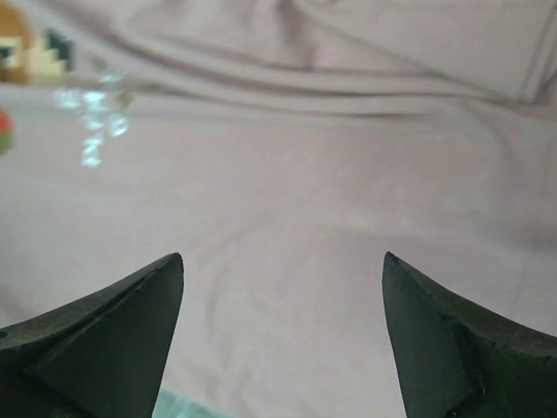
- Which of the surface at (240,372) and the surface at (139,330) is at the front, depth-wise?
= surface at (139,330)
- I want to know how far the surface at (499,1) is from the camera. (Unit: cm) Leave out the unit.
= 19.8
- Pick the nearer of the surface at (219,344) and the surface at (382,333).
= surface at (382,333)
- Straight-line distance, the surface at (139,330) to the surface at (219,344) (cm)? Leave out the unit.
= 19.0
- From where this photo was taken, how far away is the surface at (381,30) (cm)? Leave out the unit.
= 21.9
